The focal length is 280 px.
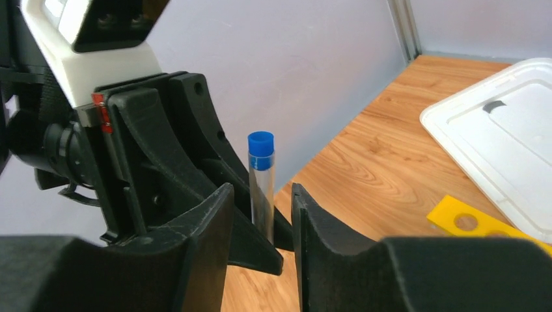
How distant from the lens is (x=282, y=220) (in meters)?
0.168

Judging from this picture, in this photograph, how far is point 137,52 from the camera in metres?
0.160

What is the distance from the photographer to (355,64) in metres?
0.648

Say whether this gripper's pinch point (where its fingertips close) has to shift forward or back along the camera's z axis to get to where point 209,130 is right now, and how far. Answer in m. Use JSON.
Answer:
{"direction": "forward", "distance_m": 0.019}

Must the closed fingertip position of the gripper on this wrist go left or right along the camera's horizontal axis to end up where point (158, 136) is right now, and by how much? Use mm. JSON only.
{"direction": "left", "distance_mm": 51}

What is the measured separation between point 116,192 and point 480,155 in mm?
489

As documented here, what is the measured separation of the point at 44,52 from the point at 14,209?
1.520 feet

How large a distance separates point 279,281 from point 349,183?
0.216 metres

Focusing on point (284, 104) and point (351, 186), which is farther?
point (284, 104)

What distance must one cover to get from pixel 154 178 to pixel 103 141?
0.032 m

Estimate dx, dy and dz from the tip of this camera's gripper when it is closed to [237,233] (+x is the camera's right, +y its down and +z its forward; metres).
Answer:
(-0.014, 0.024, 0.003)

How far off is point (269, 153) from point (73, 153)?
125 mm

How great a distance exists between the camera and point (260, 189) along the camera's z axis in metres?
0.147

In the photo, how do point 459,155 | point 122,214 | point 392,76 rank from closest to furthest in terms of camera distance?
point 122,214, point 459,155, point 392,76

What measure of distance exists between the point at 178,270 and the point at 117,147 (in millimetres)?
98

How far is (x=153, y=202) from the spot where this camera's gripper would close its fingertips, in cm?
6.1

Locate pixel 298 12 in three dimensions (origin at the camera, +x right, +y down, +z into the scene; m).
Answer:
(0.048, -0.275, 0.540)

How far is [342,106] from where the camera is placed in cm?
67.4

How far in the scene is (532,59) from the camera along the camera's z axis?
1.560 ft

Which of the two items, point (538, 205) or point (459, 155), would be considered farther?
point (459, 155)

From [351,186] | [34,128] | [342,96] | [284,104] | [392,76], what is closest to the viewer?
[34,128]

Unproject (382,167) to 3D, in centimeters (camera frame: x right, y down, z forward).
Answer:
(20.1, 2.4, 51.5)

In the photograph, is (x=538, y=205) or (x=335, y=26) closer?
(x=538, y=205)

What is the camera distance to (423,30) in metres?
0.643

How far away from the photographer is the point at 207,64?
1.651 feet

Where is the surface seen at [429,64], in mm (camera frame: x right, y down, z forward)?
(353, -204, 627)

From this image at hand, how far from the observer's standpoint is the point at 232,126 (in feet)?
1.871
